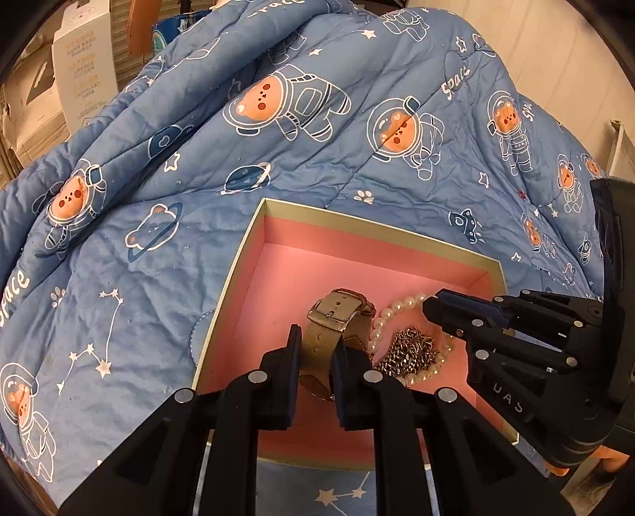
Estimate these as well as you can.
(1) Which is the far one, the surface at (222,265) or the surface at (321,188)?
a: the surface at (222,265)
b: the surface at (321,188)
Solution: b
(2) what depth is the surface at (407,270) at
a: 12.2 cm
b: 19.8 cm
Solution: b
(3) Camera-to-surface at (386,357) range?
a: 62.3 cm
b: 31.0 cm
c: 7.7 cm
d: 15.5 cm
Solution: d
(4) Depth reading at the surface at (220,106)?
a: 9.3 cm
b: 19.6 cm
Solution: b
(5) Would you say the surface at (352,393) or the surface at (256,291) is farther from the camera?
a: the surface at (352,393)
b: the surface at (256,291)
Solution: b
